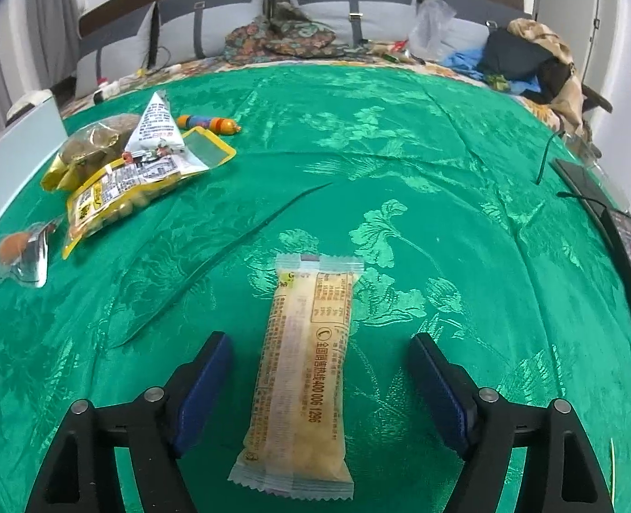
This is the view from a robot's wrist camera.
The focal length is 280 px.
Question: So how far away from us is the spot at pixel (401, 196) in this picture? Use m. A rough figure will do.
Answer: About 0.18 meters from the camera.

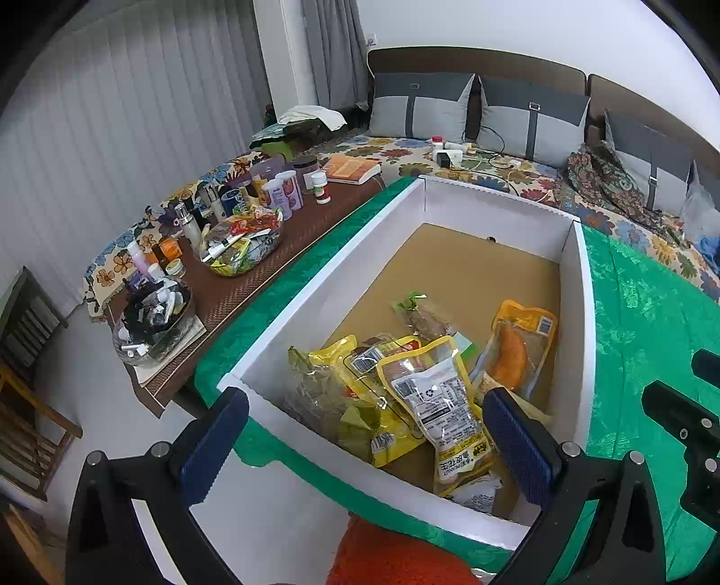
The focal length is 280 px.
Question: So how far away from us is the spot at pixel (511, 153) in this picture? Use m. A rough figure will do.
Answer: About 1.01 meters from the camera.

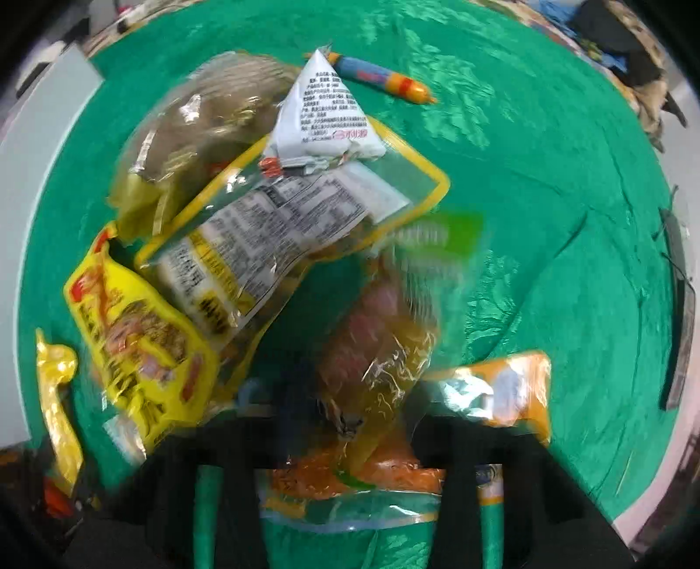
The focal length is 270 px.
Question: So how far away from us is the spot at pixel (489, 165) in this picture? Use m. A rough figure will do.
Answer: About 0.13 meters from the camera.

